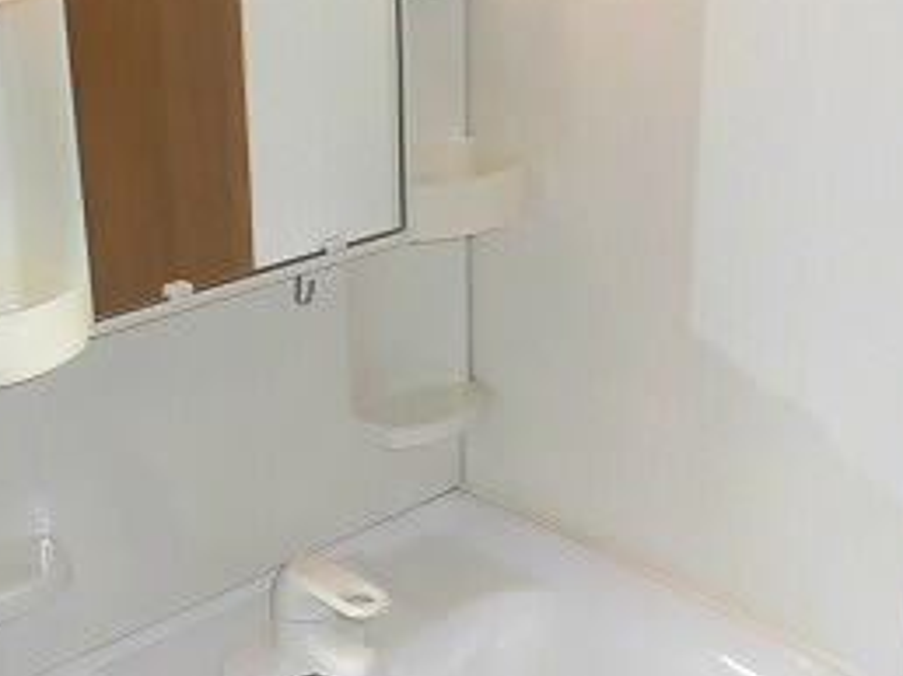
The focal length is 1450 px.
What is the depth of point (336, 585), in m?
1.16
